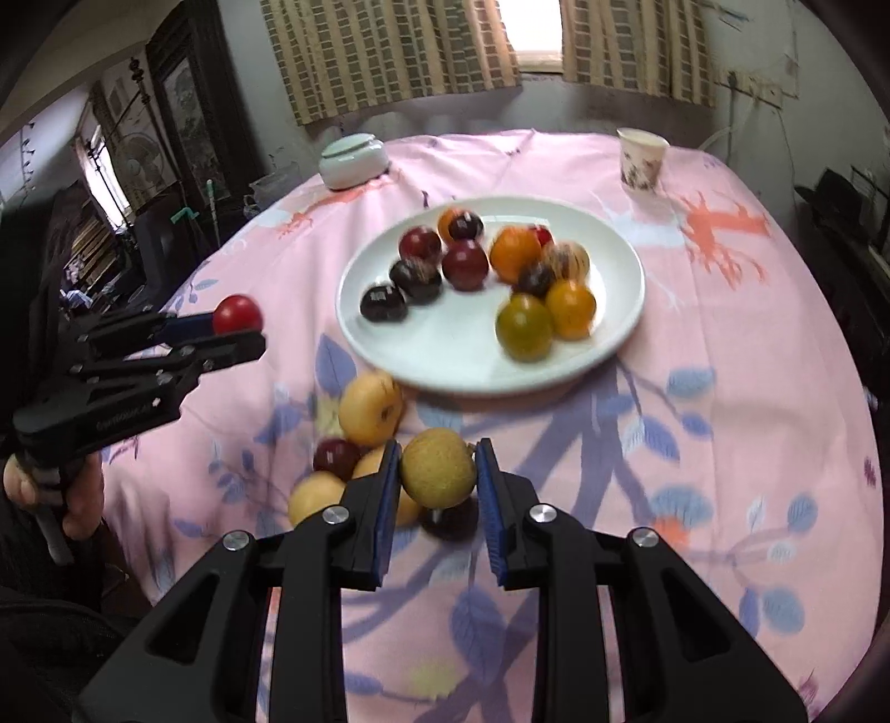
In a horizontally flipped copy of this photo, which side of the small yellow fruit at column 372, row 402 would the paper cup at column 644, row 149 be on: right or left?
Left
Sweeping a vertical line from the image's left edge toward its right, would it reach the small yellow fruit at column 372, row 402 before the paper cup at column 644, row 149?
Yes
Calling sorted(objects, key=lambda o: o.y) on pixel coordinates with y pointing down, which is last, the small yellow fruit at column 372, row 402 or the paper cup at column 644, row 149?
The small yellow fruit
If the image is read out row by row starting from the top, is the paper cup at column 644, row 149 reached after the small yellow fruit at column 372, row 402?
No
